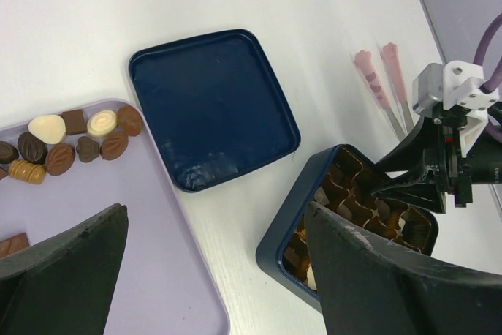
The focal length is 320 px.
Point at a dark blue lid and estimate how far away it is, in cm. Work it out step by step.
Location: (217, 112)
Opposite edges: (186, 39), (242, 174)
Size in the image = √((242 - 186)² + (174 - 39)²) = 146 px
True size ≈ 19.0 cm
Depth = focal length · true size / size in the image = 320 · 19.0 / 146 = 41.6 cm
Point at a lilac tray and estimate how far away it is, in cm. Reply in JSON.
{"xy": [167, 308], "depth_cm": 34.1}
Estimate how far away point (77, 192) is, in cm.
33.5
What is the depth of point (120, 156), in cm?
35.7
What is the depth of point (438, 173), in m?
0.296
